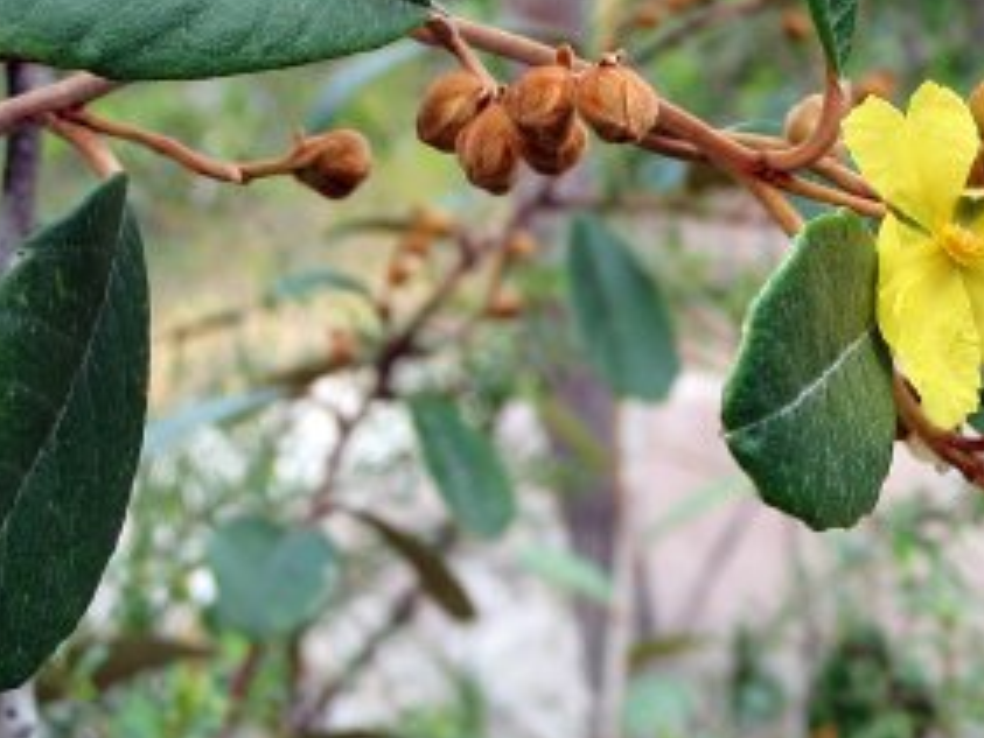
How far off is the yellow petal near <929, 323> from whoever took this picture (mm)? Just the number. 348
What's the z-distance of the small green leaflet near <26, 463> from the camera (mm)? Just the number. 353
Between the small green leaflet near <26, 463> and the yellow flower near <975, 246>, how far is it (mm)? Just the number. 109
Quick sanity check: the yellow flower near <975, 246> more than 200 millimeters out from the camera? yes
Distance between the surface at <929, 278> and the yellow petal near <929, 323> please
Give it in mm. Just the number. 6
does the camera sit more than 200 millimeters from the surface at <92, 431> yes
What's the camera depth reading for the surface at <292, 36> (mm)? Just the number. 344
